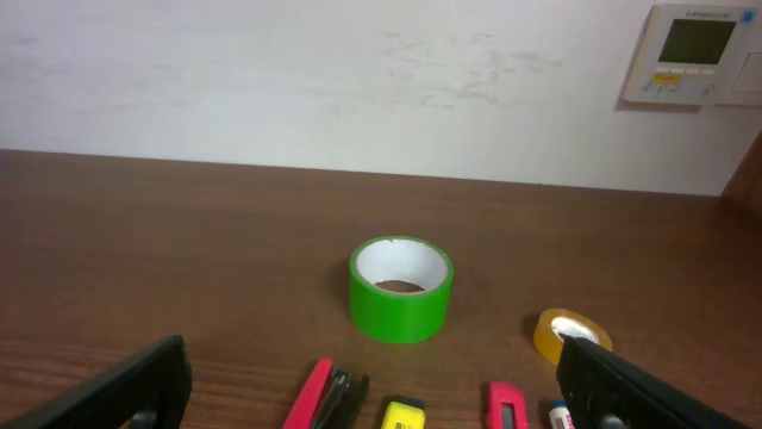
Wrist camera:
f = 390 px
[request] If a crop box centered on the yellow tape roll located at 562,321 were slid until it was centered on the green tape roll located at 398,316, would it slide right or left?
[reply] left
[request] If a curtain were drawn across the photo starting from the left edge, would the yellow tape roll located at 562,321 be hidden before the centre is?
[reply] no
